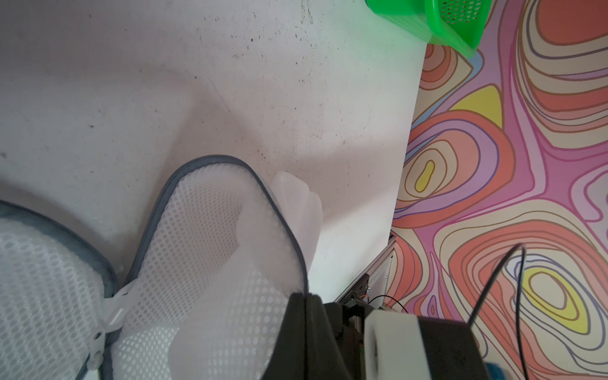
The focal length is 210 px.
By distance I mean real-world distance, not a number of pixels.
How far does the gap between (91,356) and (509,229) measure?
2.424ft

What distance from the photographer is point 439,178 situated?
599 millimetres

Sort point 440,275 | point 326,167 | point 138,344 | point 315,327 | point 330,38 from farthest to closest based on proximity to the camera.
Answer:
1. point 440,275
2. point 326,167
3. point 330,38
4. point 138,344
5. point 315,327

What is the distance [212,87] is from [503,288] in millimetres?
766

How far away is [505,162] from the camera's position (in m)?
0.497

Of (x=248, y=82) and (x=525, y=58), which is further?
(x=525, y=58)

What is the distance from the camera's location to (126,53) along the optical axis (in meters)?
0.125

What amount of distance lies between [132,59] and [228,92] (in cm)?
6.3

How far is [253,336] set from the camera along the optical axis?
103mm

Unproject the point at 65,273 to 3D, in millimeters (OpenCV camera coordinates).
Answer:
(-137, 46, 121)

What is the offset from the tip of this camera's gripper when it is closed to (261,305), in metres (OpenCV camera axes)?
(-0.022, 0.005, 0.011)

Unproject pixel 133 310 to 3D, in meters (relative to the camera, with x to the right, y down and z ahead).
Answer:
(-0.119, 0.080, 0.147)

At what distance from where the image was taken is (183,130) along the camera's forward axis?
0.158 m

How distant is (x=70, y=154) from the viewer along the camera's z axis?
0.388 ft

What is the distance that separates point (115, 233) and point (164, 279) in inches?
1.70

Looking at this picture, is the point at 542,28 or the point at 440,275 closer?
the point at 542,28

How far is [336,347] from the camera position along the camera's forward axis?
66 millimetres

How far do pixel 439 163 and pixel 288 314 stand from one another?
0.647 m

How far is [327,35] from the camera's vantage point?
249 millimetres

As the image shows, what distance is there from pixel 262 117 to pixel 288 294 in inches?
6.23

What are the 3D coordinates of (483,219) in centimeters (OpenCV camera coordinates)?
(46.0, 7.8, 54.6)

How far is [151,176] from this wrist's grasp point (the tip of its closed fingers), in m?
0.135

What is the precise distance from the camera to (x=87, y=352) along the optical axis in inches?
5.43

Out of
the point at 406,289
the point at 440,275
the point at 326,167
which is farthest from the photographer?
the point at 406,289

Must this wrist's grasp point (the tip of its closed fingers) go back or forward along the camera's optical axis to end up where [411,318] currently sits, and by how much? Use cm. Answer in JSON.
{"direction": "forward", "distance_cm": 2.7}

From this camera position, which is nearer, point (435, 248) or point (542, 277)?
point (542, 277)

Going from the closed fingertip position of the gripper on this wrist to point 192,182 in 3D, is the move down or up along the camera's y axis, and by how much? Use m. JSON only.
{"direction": "up", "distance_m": 0.054}
